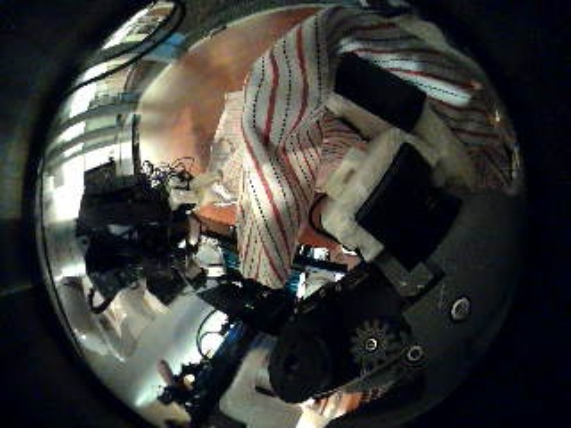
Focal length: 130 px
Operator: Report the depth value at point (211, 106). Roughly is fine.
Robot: Point (211, 106) lies at roughly 10 inches from the camera.
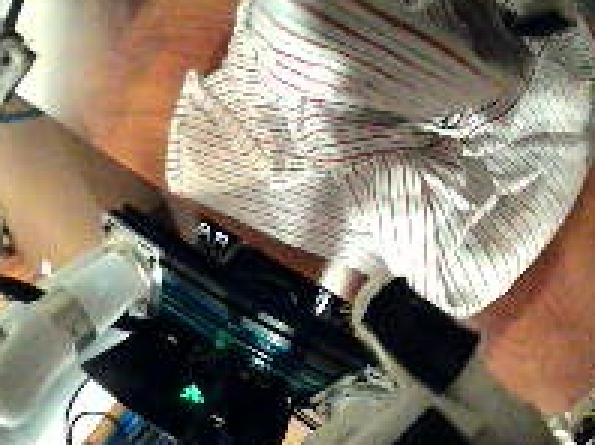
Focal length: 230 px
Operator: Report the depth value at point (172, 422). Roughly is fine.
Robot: Point (172, 422) lies at roughly 9 inches from the camera.
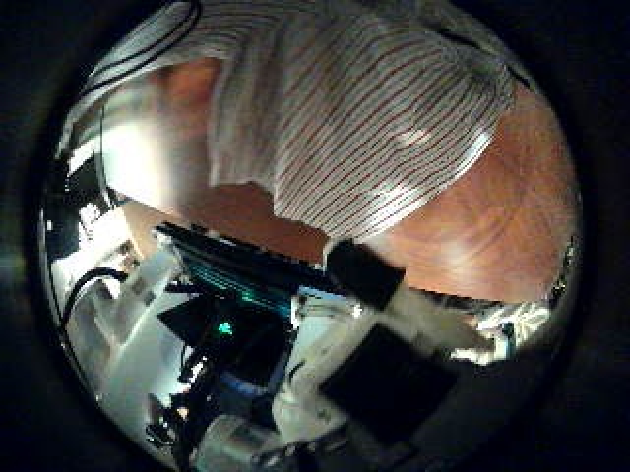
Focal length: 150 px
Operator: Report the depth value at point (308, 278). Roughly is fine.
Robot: Point (308, 278) lies at roughly 10 inches from the camera.
